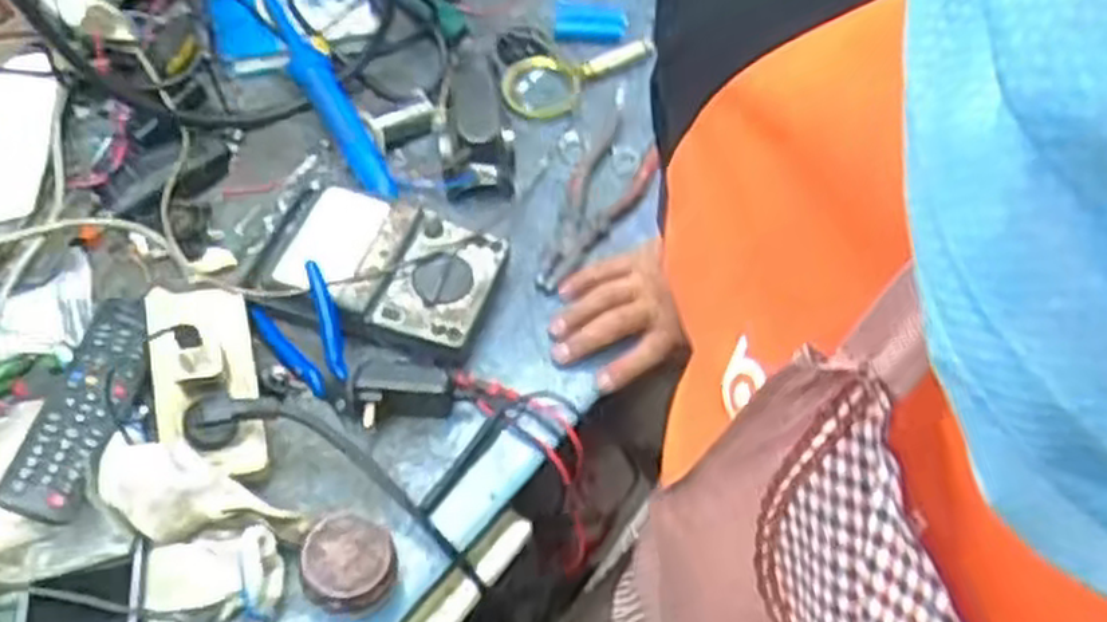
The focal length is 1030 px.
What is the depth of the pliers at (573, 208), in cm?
89.6
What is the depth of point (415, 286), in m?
0.795
